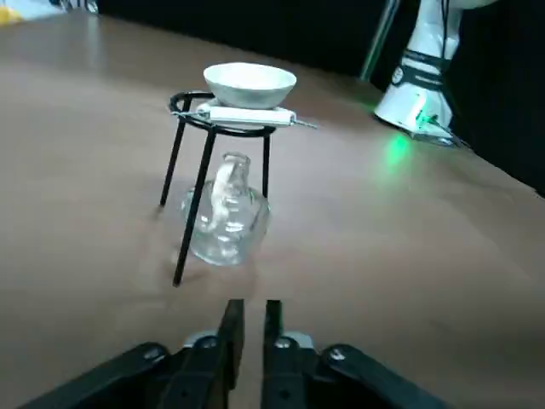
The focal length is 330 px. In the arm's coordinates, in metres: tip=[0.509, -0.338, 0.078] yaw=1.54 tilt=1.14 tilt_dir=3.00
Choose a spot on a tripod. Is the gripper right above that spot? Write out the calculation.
Tripod: at (197, 191)
Spot straight below the gripper: (230, 400)
Error right in the picture ≈ -0.048 m
Error up in the picture ≈ 0.098 m
Picture right, in the arm's axes = (cos(yaw), sin(yaw)) = (cos(1.54), sin(1.54)) = (0.031, 1.000)
Picture up, in the arm's axes = (-sin(yaw), cos(yaw)) = (-1.000, 0.031)
Move = error right × picture right + error up × picture up = -0.048 × (0.031, 1.000) + 0.098 × (-1.000, 0.031) = (-0.099, -0.045) m
New position = tip + move = (0.509, -0.338) + (-0.099, -0.045) = (0.410, -0.383) m
Distance to move = √((-0.099)² + (-0.045)²) = 0.109 m
Lined up (within 0.02 m)? 0.109 ≥ 0.02, so no
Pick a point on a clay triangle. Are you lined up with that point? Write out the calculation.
Clay triangle: at (248, 117)
Spot straight below the gripper: (230, 400)
Error right in the picture ≈ -0.024 m (measured in the arm's xy plane; from this camera angle, the point appears right of the landing spot)
Error up in the picture ≈ 0.118 m
Picture right, in the arm's axes = (cos(yaw), sin(yaw)) = (cos(1.54), sin(1.54)) = (0.031, 1.000)
Picture up, in the arm's axes = (-sin(yaw), cos(yaw)) = (-1.000, 0.031)
Move = error right × picture right + error up × picture up = -0.024 × (0.031, 1.000) + 0.118 × (-1.000, 0.031) = (-0.119, -0.020) m
New position = tip + move = (0.509, -0.338) + (-0.119, -0.020) = (0.390, -0.358) m
Distance to move = √((-0.119)² + (-0.020)²) = 0.121 m
Lined up (within 0.02 m)? 0.121 ≥ 0.02, so no
